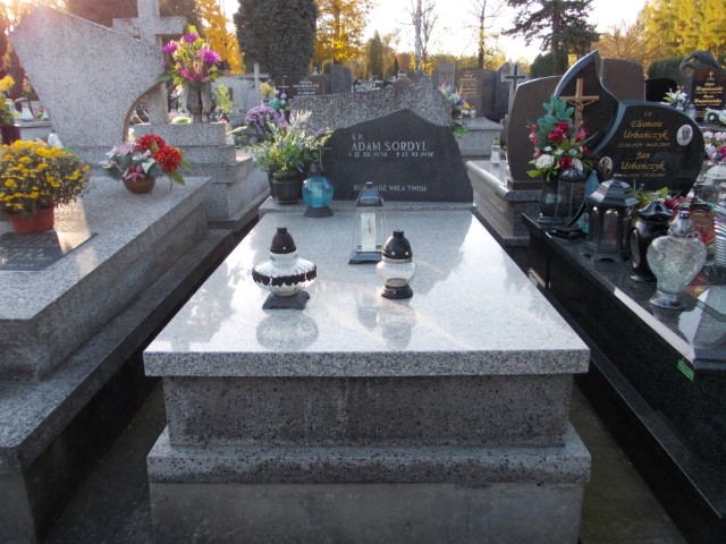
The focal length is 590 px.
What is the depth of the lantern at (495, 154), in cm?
565.5
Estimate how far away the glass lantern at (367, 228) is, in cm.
208.3
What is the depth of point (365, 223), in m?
2.01
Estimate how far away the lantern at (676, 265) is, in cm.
176.5
